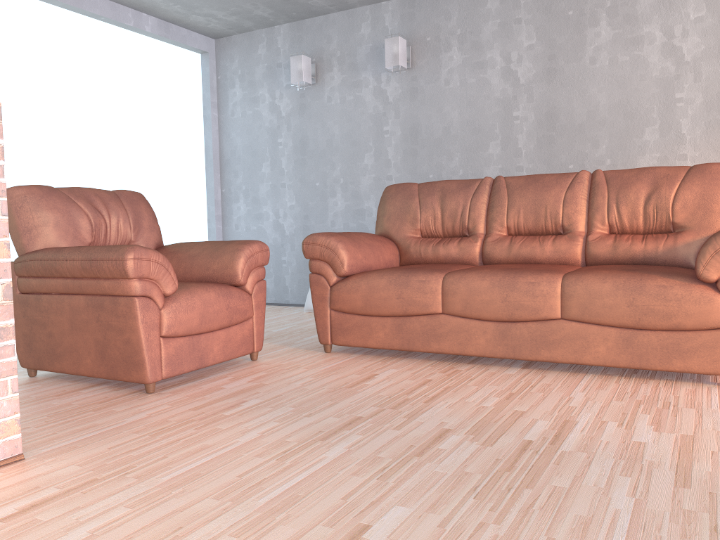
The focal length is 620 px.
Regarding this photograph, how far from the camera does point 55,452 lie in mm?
1927

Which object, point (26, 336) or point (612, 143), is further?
point (612, 143)

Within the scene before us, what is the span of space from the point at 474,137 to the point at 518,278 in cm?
211

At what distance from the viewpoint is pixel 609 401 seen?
7.63 ft

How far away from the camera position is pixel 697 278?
2567mm

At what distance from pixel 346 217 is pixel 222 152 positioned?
147 cm

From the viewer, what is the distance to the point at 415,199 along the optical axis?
3.85 meters

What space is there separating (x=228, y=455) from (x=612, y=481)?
1076mm

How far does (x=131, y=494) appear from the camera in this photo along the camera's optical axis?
160 centimetres

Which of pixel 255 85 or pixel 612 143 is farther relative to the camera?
pixel 255 85

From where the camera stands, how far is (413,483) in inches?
64.0

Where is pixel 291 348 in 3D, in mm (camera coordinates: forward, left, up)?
(3555, 391, -447)

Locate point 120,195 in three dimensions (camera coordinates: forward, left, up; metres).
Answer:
(3.37, 1.29, 0.40)

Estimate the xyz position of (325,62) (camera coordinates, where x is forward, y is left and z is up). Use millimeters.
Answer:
(5253, 293, 1745)

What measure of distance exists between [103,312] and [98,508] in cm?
123

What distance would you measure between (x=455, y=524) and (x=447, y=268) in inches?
75.9

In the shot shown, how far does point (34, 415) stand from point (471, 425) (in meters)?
1.61

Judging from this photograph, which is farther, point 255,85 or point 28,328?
point 255,85

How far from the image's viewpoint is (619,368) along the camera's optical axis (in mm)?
2866

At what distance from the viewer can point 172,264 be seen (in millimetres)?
3281

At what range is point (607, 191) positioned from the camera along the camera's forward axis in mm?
3329

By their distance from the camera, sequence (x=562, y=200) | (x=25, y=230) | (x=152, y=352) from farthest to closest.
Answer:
(x=562, y=200)
(x=25, y=230)
(x=152, y=352)

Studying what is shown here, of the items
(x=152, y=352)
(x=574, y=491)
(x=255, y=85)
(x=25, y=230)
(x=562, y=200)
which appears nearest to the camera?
(x=574, y=491)
